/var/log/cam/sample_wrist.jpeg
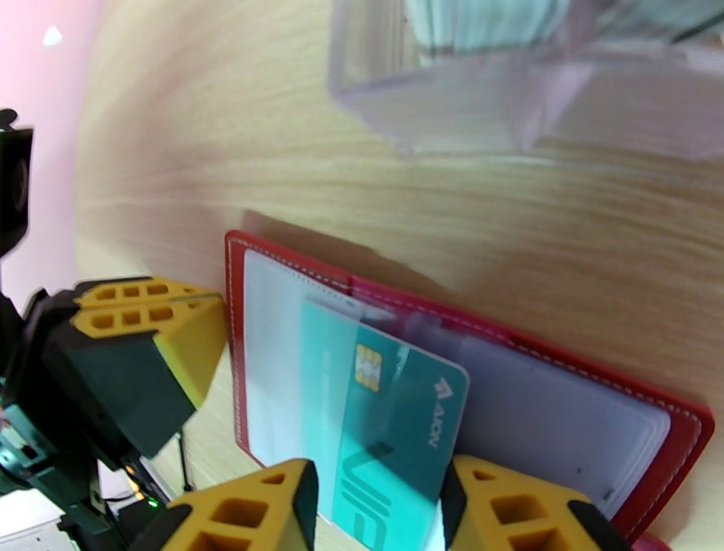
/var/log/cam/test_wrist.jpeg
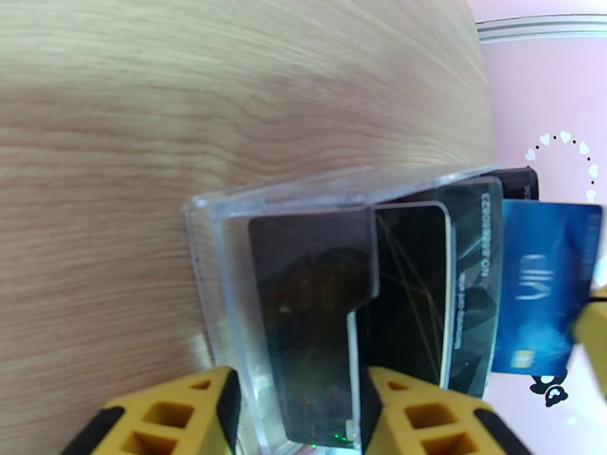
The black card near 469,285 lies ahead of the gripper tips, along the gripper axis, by 2 centimetres.
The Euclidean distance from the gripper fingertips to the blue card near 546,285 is 10 centimetres.
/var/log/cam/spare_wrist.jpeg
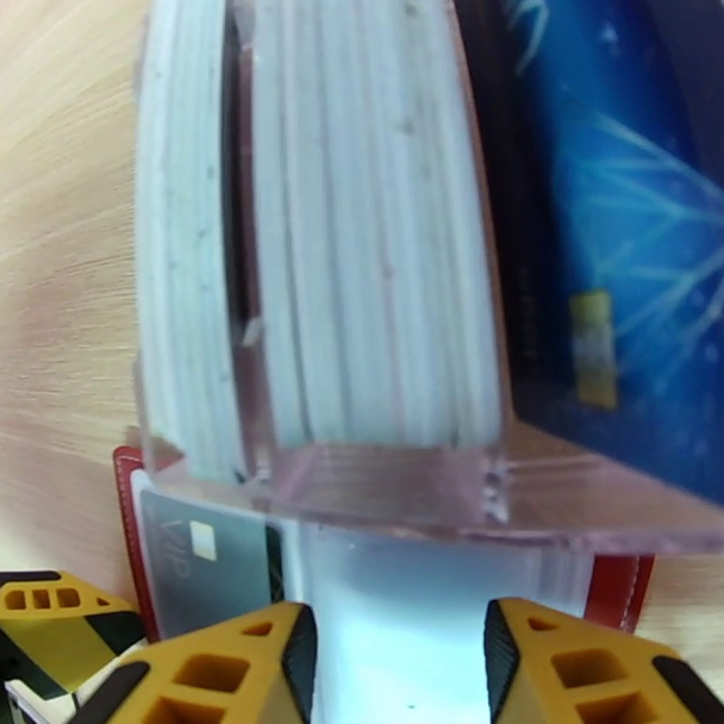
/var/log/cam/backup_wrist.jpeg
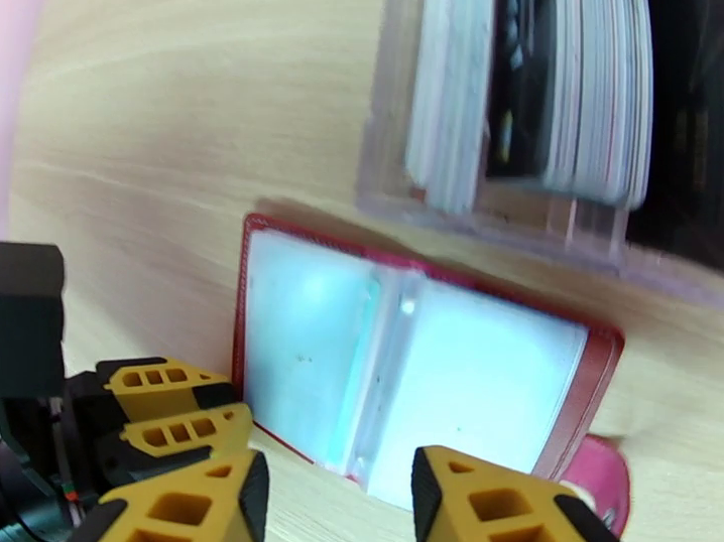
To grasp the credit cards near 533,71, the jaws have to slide right.
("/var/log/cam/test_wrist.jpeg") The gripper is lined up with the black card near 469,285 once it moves 5 centimetres right and 2 centimetres up.
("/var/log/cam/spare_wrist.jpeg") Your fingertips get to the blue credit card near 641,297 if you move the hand 2 centimetres right, 7 centimetres up and 2 centimetres back.
